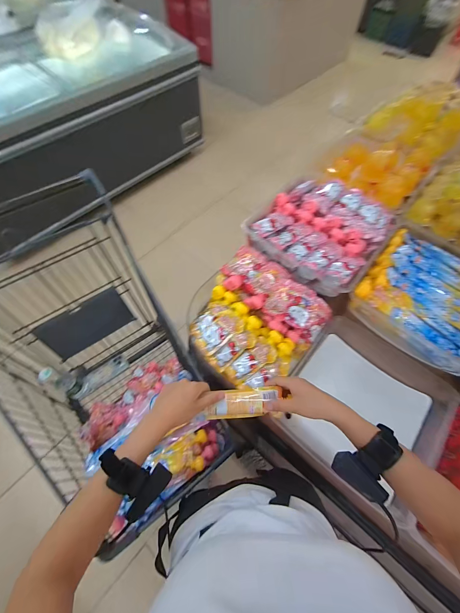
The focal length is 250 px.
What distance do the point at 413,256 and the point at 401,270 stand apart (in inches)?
2.46

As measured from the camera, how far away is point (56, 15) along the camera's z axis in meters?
1.42

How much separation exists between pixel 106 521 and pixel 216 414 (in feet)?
0.65

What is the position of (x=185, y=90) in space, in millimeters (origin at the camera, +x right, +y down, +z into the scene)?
(-319, -1561, 1820)

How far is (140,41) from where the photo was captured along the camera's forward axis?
162.5 cm

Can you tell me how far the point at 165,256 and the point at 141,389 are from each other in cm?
116.2

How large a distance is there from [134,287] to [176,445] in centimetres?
52.2

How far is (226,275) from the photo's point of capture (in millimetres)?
659

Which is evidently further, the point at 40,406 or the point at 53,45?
the point at 53,45

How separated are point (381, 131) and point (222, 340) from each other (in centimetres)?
95.6

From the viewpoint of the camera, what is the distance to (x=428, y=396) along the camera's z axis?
1.914 feet

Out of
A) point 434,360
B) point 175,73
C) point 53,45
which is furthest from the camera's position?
point 175,73

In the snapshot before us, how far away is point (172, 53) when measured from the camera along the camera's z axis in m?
1.66

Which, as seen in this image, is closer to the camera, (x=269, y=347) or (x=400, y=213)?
(x=269, y=347)

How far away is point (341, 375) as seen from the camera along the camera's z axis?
62.0 centimetres

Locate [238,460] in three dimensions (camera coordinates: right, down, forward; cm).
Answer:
(4.0, 69.5, 113.4)

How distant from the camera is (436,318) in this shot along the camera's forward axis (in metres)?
0.54

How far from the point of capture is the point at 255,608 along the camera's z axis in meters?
0.21

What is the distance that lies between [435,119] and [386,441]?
3.483ft

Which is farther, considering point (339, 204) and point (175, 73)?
point (175, 73)

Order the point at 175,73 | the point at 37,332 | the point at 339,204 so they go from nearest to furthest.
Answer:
the point at 339,204 < the point at 37,332 < the point at 175,73

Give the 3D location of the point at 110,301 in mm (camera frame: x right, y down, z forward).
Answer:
(-409, -17, 861)

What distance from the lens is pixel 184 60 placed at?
1.72m
